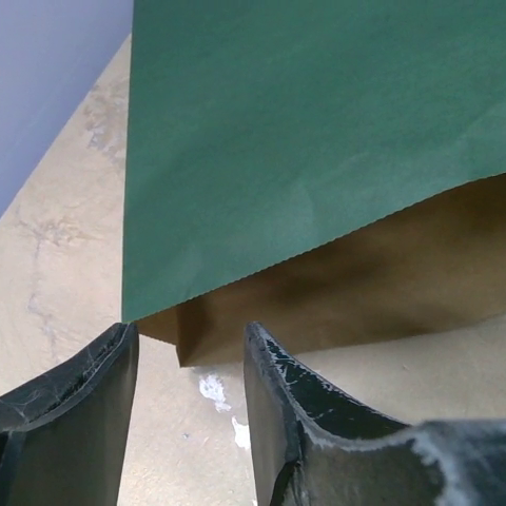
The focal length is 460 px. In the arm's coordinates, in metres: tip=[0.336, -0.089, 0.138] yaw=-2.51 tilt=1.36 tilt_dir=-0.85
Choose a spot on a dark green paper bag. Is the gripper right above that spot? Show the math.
Dark green paper bag: pixel (325, 110)
Going straight down, the gripper lands at: (291, 401)
Error right in the image ≈ 0.052 m
Error up in the image ≈ 0.097 m
Image right, in the arm's axes = (cos(yaw), sin(yaw)) = (cos(-2.51), sin(-2.51)) = (-0.807, -0.590)
Image up, in the arm's axes = (-sin(yaw), cos(yaw)) = (0.590, -0.807)
Move = error right × image right + error up × image up = 0.052 × (-0.807, -0.590) + 0.097 × (0.590, -0.807) = (0.015, -0.109) m
Target = tip + move = (0.336, -0.089) + (0.015, -0.109) = (0.351, -0.198) m
Length of the move = √(0.015² + (-0.109)²) = 0.110 m
Lined up (within 0.02 m)? 0.110 ≥ 0.02, so no
